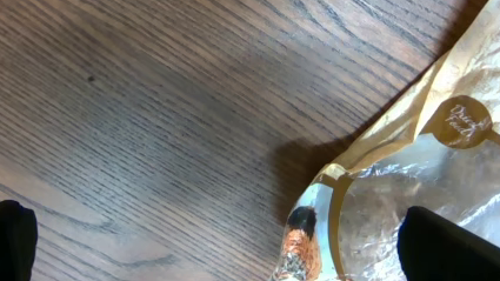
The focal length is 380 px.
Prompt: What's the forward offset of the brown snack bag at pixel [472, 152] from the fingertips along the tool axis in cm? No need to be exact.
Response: 6 cm.

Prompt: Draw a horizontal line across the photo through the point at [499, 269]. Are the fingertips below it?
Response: No.

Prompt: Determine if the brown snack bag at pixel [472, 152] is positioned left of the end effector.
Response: No.

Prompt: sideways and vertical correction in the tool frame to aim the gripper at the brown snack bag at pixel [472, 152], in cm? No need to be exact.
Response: 11 cm right and 2 cm down.

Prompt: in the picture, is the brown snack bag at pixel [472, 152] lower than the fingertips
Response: No.

